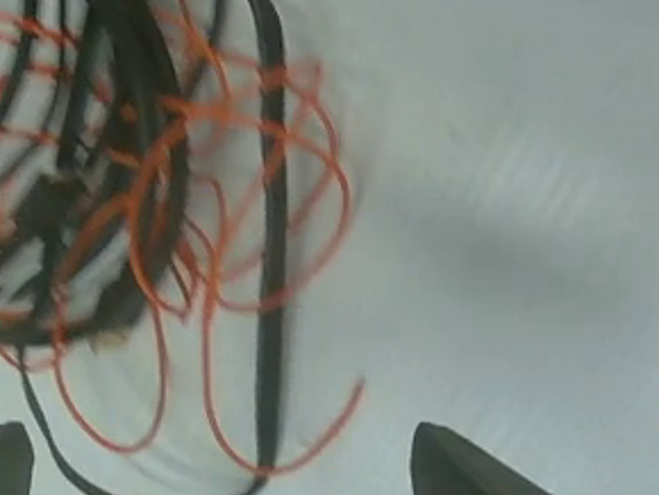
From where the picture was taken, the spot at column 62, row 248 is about 269 mm away.
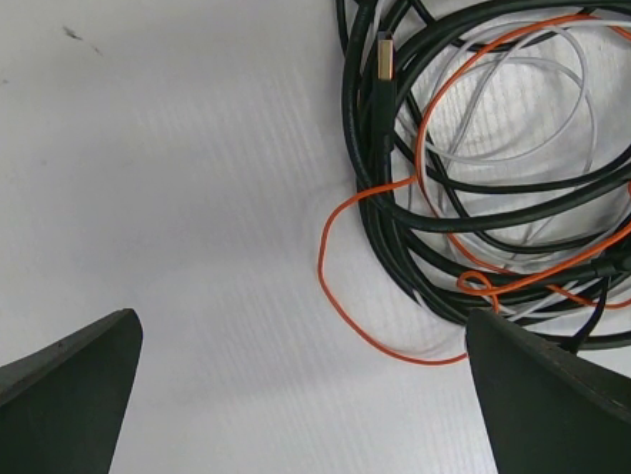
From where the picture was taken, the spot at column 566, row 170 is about 218 mm away.
